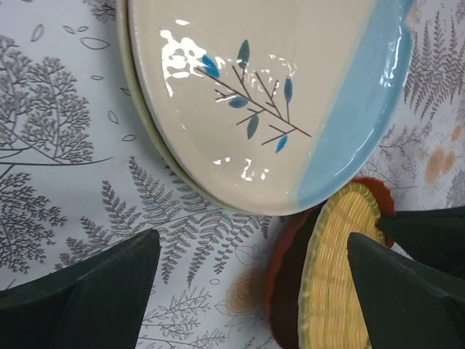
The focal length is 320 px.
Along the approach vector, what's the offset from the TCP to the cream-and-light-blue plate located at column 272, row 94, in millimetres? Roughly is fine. 82 mm
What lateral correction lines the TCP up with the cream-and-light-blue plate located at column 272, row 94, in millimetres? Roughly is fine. Right 10 mm
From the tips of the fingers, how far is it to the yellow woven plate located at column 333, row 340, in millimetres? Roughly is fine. 164 mm
